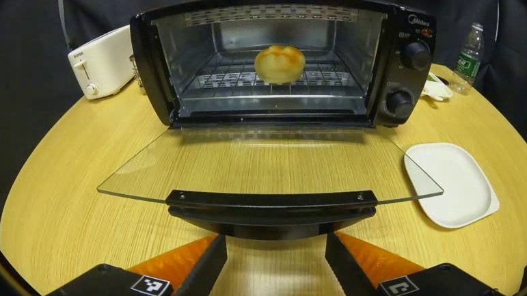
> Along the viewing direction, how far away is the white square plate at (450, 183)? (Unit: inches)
around 7.7 in
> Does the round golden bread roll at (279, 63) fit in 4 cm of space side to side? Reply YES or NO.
NO
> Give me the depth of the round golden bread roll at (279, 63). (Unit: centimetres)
around 24.7 cm
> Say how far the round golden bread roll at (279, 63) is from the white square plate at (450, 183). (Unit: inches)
around 10.4 in
